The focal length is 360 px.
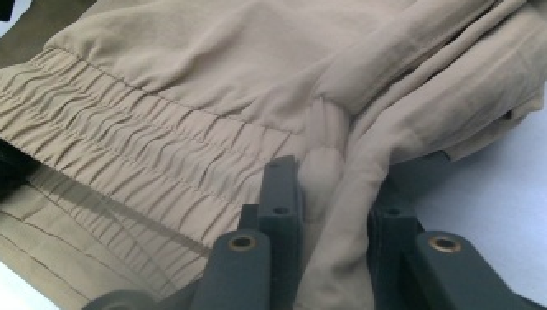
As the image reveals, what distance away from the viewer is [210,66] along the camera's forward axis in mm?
176

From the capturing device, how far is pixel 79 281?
135 millimetres

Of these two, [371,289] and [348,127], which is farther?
[348,127]

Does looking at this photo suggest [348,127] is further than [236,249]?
Yes

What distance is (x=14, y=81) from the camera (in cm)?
18.4

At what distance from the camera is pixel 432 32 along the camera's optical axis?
0.09 m

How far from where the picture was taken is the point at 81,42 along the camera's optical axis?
192 millimetres

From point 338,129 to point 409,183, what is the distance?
47 millimetres

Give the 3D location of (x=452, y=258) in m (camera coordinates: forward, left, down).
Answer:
(0.063, -0.033, 0.019)

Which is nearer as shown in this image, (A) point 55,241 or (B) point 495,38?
(B) point 495,38

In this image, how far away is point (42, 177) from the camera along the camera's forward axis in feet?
0.57

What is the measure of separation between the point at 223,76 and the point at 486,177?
0.395 feet

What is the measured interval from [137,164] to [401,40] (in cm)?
11.0

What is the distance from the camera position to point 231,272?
0.06 m

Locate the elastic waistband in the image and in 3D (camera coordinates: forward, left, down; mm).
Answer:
[130, 157], at (151, 59, 1)

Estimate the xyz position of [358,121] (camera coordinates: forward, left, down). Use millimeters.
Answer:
(95, -23, -9)

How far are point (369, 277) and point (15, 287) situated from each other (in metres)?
0.15

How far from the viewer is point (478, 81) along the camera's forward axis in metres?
0.08
